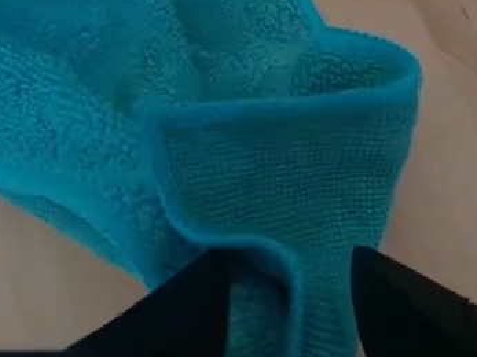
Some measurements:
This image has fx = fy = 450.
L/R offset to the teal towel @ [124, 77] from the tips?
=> left 0.053 meters
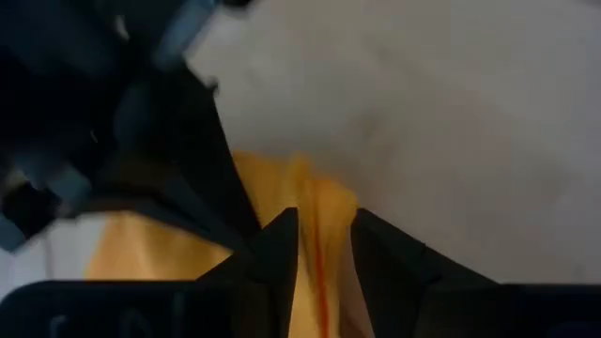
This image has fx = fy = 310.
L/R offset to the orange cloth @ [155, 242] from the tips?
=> left 0.096 meters
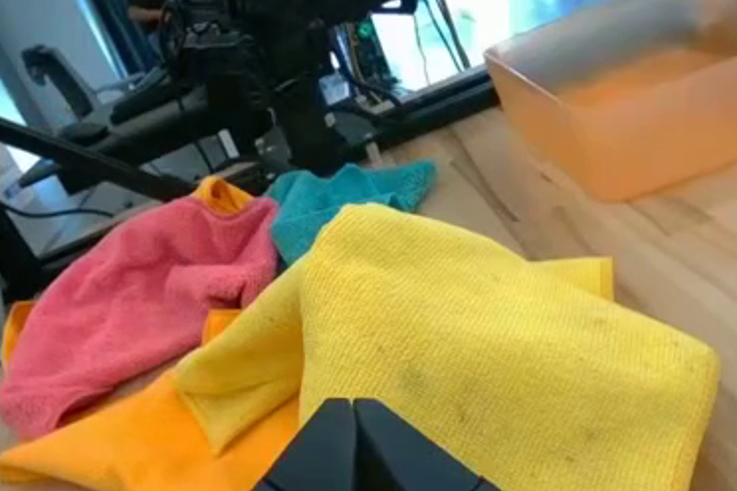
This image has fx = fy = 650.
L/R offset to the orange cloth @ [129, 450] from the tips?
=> left 0.106 meters
